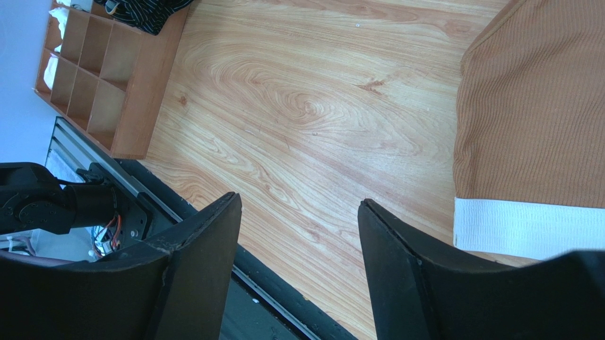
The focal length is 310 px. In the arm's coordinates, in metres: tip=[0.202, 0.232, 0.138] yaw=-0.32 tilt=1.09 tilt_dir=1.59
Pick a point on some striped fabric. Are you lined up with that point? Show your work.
Striped fabric: at (143, 14)
Going straight down, the gripper lands at: (380, 202)
Gap right in the image ≈ -0.261 m
Gap up in the image ≈ 0.225 m
Image right, in the arm's axes = (cos(yaw), sin(yaw)) = (cos(-0.32), sin(-0.32)) = (0.949, -0.315)
Image up, in the arm's axes = (-sin(yaw), cos(yaw)) = (0.315, 0.949)
Move = gap right × image right + gap up × image up = -0.261 × (0.949, -0.315) + 0.225 × (0.315, 0.949) = (-0.177, 0.296) m
Target = tip + move = (0.202, 0.232) + (-0.177, 0.296) = (0.025, 0.528) m
Length of the move = √((-0.177)² + 0.296²) = 0.345 m
Lined up (within 0.02 m)? 0.345 ≥ 0.02, so no
